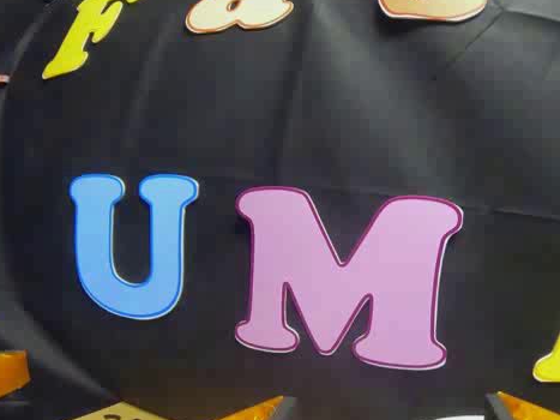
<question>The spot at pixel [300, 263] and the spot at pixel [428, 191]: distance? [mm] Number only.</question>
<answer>217</answer>
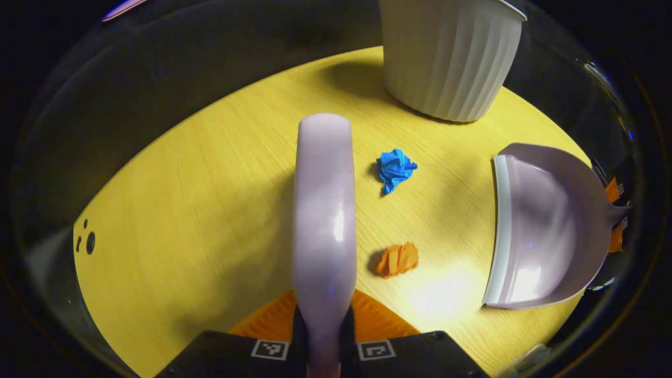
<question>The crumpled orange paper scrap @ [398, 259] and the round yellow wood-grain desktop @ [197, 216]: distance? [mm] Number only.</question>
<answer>212</answer>
